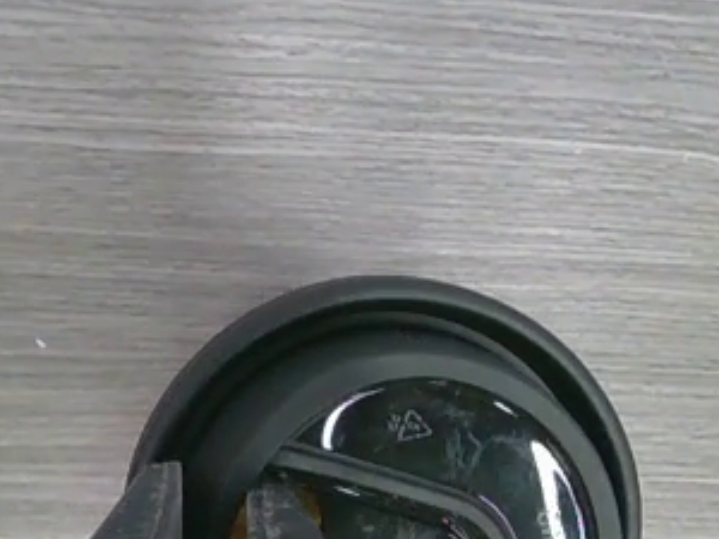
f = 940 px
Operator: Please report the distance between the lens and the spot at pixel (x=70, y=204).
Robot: Depth: 24.6 centimetres.
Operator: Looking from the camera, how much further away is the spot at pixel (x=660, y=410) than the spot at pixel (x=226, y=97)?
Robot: 4.0 centimetres farther.
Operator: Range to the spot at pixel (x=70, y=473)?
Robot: Roughly 24.7 centimetres.
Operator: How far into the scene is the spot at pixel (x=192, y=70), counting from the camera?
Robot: 25.5 centimetres.
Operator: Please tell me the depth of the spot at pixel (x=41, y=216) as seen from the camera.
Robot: 24.4 centimetres from the camera.
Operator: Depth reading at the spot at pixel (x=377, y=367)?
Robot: Around 13.8 centimetres.
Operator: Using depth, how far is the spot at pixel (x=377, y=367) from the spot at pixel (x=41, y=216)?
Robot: roughly 14.0 centimetres
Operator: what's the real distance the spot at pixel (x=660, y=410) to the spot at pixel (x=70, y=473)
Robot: Around 17.8 centimetres.
